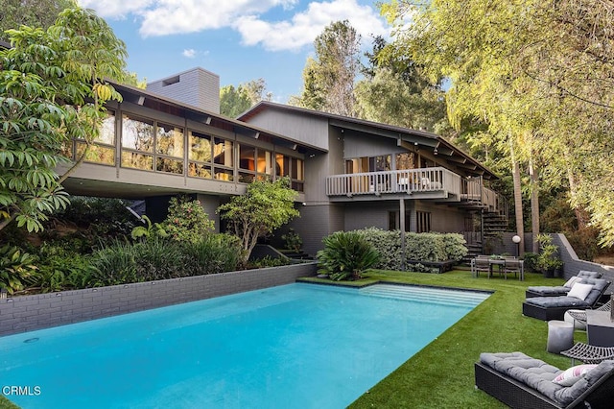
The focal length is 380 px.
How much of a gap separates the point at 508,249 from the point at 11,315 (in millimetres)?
18227

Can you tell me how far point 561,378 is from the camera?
330 cm

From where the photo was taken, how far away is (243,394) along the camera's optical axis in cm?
441

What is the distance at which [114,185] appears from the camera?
11172mm

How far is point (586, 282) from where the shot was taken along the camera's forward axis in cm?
747

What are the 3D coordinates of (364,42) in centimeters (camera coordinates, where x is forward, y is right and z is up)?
(3020, 451, 1276)

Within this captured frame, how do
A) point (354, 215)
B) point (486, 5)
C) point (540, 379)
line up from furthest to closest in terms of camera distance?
point (354, 215) → point (486, 5) → point (540, 379)

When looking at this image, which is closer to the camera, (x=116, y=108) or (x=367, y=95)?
(x=116, y=108)

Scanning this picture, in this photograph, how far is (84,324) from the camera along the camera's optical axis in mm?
7711

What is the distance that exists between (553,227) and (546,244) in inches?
223

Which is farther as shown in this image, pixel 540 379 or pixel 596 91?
pixel 596 91

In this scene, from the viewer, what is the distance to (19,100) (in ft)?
22.2

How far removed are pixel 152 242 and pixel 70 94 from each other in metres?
4.39

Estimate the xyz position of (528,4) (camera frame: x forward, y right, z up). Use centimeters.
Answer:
(548, 317, 287)

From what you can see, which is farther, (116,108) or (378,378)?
(116,108)

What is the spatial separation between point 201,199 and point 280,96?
31816 millimetres

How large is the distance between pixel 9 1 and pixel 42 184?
668 inches

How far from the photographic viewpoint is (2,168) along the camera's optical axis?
6777 mm

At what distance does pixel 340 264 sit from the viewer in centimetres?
1292

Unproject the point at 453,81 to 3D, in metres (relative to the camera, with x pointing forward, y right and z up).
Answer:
(9.80, 3.75, 3.16)

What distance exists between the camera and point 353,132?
18.2 metres

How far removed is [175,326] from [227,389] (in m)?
3.51

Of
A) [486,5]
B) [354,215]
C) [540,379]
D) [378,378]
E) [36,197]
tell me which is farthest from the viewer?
[354,215]
